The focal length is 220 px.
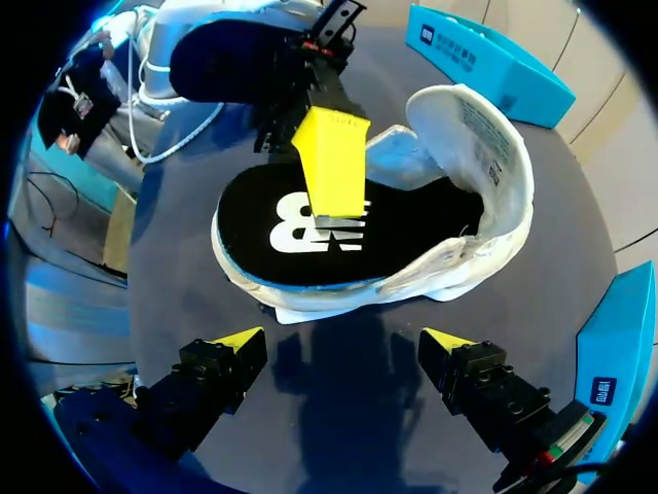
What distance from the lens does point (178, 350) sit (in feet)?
0.588

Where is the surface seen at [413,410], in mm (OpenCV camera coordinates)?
(68, 153, 162)

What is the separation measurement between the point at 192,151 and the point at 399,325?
383 mm

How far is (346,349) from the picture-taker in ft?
0.599

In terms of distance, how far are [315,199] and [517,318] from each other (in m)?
0.254

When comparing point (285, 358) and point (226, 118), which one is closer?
point (285, 358)

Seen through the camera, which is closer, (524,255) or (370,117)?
(524,255)

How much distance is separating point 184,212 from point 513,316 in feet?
1.399

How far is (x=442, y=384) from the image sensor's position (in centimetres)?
8.0

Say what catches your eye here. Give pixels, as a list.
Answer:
- black insole (401, 232)

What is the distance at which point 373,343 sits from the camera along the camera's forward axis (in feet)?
0.603

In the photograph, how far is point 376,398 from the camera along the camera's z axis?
168 millimetres

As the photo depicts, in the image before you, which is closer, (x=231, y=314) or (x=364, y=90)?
(x=231, y=314)

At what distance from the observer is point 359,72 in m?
0.304

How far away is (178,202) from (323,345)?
10.60 inches

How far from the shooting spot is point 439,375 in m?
0.085

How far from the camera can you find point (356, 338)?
185mm

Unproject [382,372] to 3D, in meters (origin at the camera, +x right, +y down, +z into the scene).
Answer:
(0.036, 0.109, 0.176)
